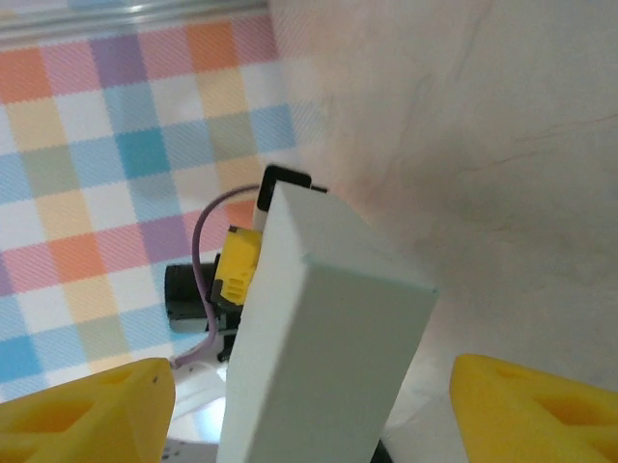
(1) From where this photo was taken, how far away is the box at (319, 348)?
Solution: 107 mm.
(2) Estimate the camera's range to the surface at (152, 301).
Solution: 795 mm.
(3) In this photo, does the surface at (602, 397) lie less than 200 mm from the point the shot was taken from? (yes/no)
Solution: Yes.
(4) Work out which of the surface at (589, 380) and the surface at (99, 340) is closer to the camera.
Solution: The surface at (589, 380).
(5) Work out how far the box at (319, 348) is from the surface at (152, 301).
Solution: 769 mm.
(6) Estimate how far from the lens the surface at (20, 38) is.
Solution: 664 mm.
